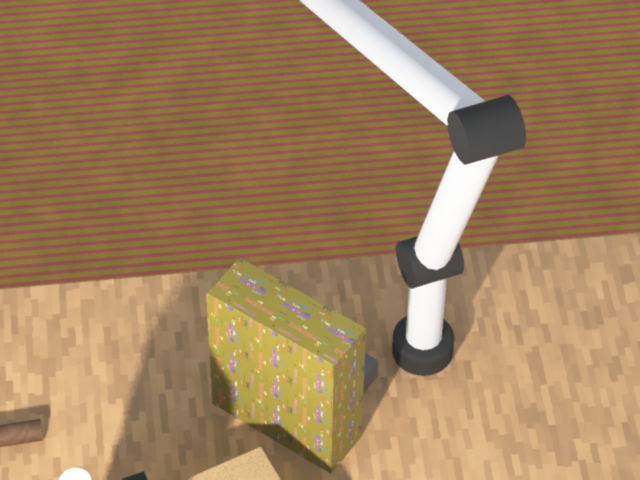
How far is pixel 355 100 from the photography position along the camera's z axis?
3.928 metres

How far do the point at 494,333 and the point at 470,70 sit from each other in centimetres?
147.8

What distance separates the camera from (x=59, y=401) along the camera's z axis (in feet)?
8.188

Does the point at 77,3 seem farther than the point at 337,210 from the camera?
Yes

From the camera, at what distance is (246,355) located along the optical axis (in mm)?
2369

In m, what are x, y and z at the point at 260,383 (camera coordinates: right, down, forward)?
(-0.065, 0.157, 2.393)

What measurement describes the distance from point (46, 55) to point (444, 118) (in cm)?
197.5

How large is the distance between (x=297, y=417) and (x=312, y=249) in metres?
1.334

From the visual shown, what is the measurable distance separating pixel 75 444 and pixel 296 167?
1435mm

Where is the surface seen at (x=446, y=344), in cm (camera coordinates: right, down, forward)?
(14.5, 12.0, 250.7)

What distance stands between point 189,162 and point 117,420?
1.397 meters

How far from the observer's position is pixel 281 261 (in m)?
3.701

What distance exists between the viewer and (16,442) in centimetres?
244.4

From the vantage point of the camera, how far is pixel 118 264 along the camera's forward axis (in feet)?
12.120

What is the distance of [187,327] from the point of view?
2.562 metres

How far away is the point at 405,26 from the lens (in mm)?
4043

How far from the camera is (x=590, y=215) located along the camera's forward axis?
3.769 meters

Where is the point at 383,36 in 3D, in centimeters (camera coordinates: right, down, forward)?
(6.5, -21.0, 225.4)

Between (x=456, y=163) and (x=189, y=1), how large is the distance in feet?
6.579
